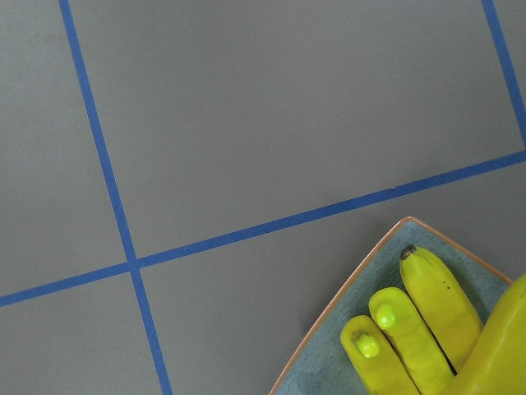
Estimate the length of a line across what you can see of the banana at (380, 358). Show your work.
Physical size ≈ 3.5 cm
Edges: (358, 372), (394, 351)
Apparent size = √((394 − 358)² + (372 − 351)²) = 42 px
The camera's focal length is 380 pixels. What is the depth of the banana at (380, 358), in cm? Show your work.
Distance = focal length × physical size ÷ apparent size = 380 × 3.5 ÷ 42 = 31.7 cm
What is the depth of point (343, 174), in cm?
37.3
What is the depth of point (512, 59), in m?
0.361
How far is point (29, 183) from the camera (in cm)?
39.8
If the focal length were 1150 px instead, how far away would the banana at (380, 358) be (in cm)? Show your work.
Distance = focal length × physical size ÷ apparent size = 1150 × 3.5 ÷ 42 = 95.8 cm
